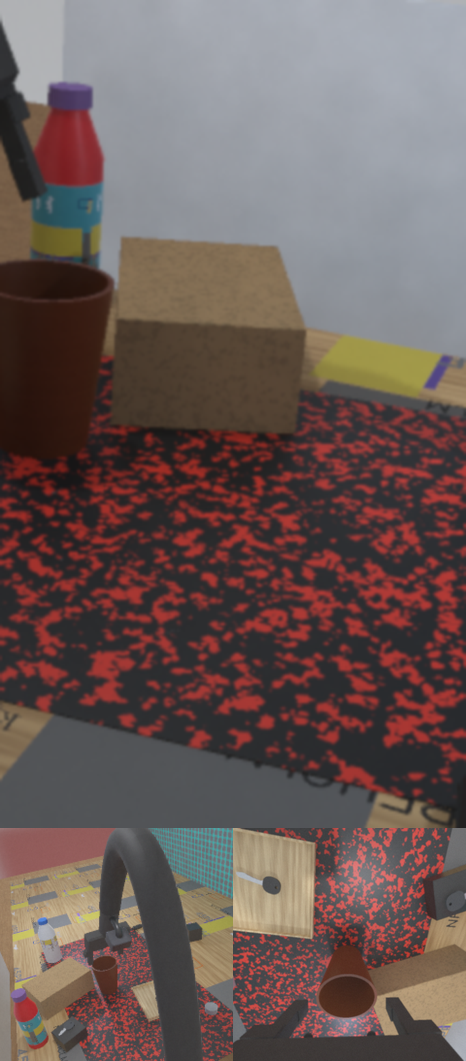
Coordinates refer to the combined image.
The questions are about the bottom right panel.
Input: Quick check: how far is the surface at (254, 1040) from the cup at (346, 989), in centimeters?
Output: approx 16.0cm
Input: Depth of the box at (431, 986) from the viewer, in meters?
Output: 0.207m.
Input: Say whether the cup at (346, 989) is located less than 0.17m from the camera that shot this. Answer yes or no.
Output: no
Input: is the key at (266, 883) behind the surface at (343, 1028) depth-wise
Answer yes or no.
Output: no
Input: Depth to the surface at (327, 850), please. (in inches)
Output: It's about 7.5in away.
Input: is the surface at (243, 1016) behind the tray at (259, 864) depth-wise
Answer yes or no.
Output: yes
